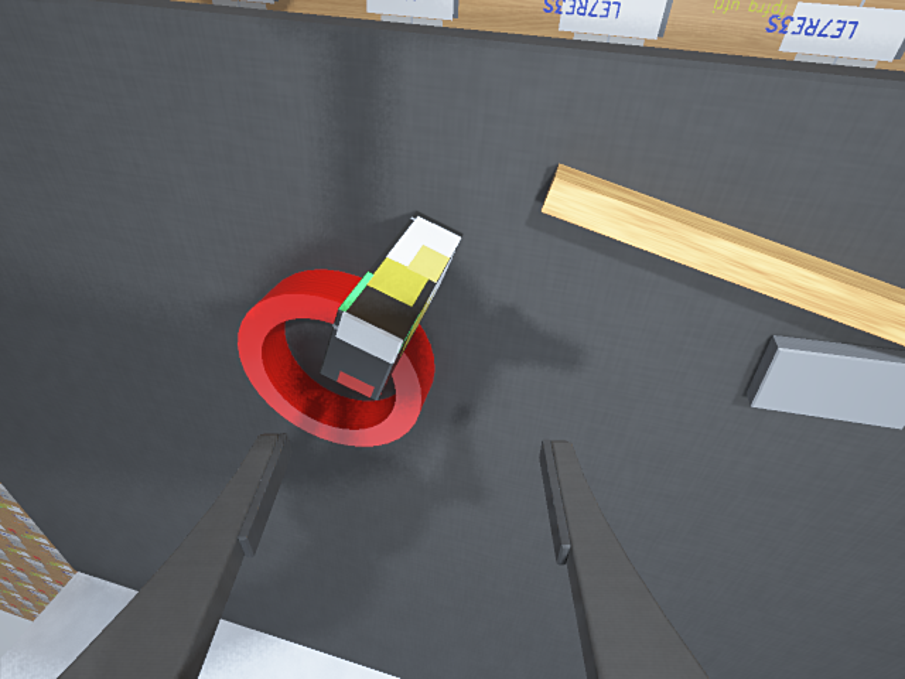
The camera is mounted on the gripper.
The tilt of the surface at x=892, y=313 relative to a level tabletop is 0 deg.
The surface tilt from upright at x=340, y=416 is 0 deg.
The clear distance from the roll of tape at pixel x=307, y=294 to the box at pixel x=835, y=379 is 15.0 cm.
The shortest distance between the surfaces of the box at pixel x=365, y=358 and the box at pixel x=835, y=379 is 13.7 cm.
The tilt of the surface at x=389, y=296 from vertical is 0 deg.
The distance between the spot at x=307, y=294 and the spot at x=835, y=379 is 22.7 cm.
